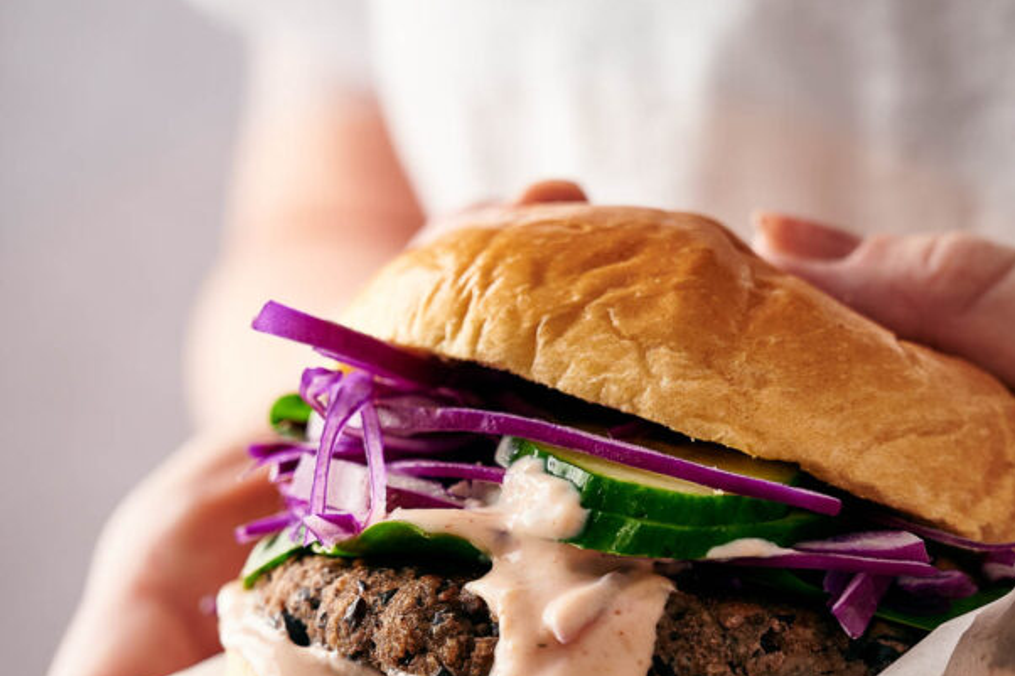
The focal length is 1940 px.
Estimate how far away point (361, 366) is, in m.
0.30
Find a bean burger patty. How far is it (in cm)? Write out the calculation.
Pixel: (471, 633)
Opposite edges: (258, 607), (894, 658)
Size in the image = sqrt((894 - 258)**2 + (658 - 607)**2) = 638 px
Physical size ~ 9.4 cm
Depth = focal length * physical size / size in the image = 1940 * 9.4 / 638 = 28.6 cm
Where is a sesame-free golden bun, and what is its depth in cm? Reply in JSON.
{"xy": [693, 385], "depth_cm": 27.3}
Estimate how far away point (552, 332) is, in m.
0.28
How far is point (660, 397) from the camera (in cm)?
27.2
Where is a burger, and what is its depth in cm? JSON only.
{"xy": [602, 530], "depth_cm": 27.4}
